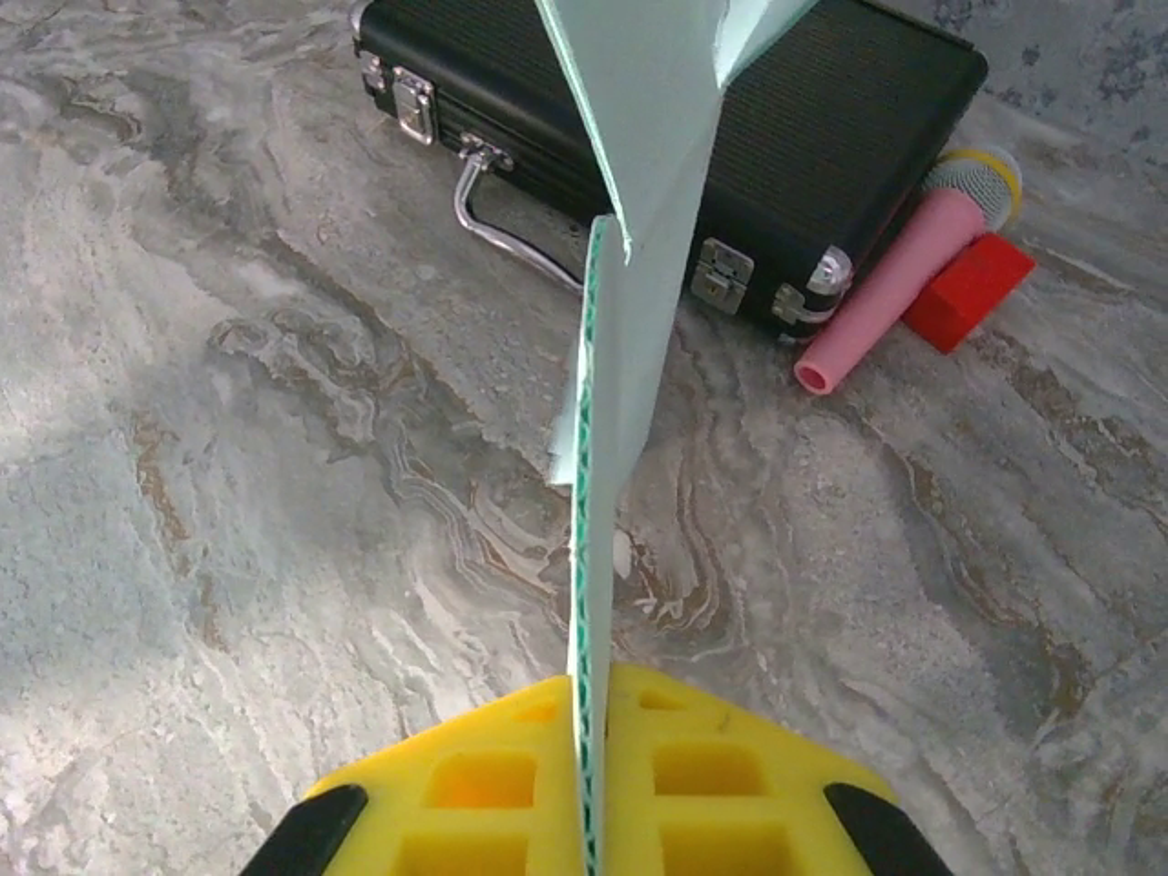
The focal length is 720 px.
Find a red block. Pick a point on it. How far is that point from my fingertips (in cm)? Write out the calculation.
Where the fingertips would meet: at (594, 708), depth ≈ 9.3 cm
Red block: at (988, 272), depth ≈ 36.2 cm
Forward = object depth − fingertip depth = 36.2 − 9.3 = 26.9 cm
Right of the fingertips ≈ 20.4 cm
Down from the fingertips ≈ -12.0 cm
Straight-line distance = √(forward² + right² + down²) = √(26.9² + 20.4² + (-12.0)²) = 35.8 cm
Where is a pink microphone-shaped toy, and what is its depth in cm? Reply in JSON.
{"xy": [971, 199], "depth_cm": 36.7}
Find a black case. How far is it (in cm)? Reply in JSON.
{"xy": [833, 126], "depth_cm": 35.1}
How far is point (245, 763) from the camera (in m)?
0.266
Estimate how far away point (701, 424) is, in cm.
34.5
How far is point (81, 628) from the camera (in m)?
0.285
